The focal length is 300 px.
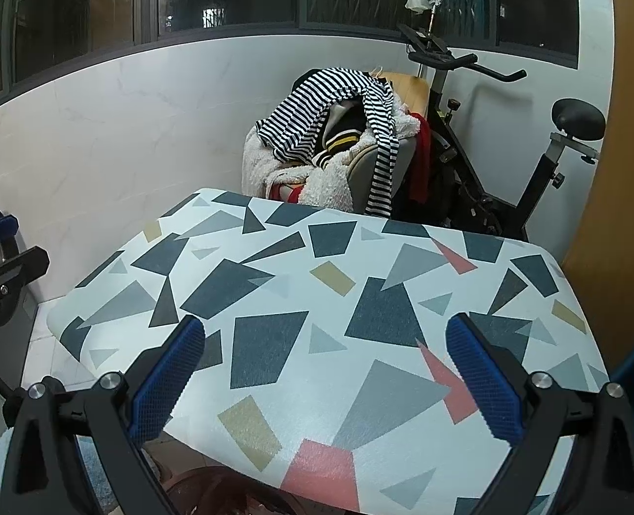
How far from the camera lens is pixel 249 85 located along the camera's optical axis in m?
1.102

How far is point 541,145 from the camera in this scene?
92.6 centimetres

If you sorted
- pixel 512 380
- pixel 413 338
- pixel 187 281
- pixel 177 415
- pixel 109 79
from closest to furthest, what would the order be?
pixel 512 380 → pixel 177 415 → pixel 413 338 → pixel 187 281 → pixel 109 79

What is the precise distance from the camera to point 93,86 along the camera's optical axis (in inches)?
31.22

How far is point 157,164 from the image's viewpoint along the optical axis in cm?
110.8

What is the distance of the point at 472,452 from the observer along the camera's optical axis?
257mm

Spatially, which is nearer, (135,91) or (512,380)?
(512,380)

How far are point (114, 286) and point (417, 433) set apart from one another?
568 millimetres

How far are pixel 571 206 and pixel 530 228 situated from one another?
237 millimetres

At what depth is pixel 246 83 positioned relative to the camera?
1.089m

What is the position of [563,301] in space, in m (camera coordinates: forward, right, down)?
(0.434, 0.471, 0.096)

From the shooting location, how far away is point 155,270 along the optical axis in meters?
0.544

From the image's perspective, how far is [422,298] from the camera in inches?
18.76

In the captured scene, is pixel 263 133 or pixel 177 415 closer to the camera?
pixel 177 415

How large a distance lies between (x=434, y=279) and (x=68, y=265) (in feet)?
5.030

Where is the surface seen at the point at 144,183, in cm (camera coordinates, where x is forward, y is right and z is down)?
(112.2, -74.8, -30.2)

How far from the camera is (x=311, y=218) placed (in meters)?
0.705

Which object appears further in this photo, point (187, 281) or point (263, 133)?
point (263, 133)

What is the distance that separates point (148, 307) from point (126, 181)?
905 mm

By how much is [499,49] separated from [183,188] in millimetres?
1633

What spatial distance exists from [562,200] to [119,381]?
137.0 centimetres

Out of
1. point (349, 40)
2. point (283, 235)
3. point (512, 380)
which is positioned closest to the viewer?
point (512, 380)

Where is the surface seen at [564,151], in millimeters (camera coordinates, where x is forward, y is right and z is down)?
(834, 976, -398)
